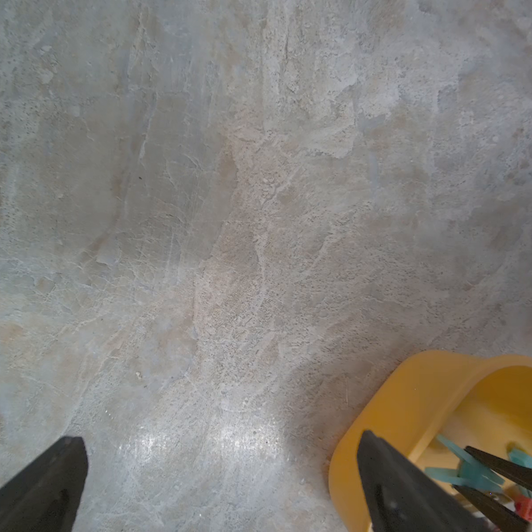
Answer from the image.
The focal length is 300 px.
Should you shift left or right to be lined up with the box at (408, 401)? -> right
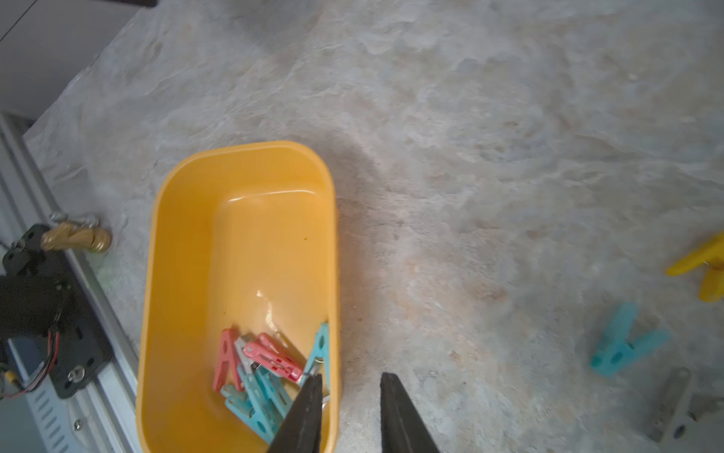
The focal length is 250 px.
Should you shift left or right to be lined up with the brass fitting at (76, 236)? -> left
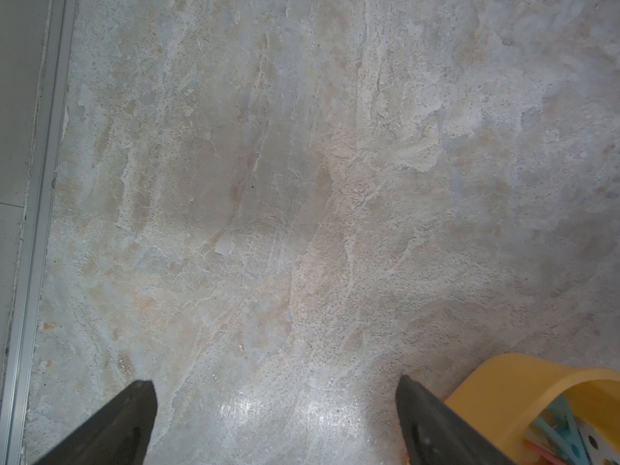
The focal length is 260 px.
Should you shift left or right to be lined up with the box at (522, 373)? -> right
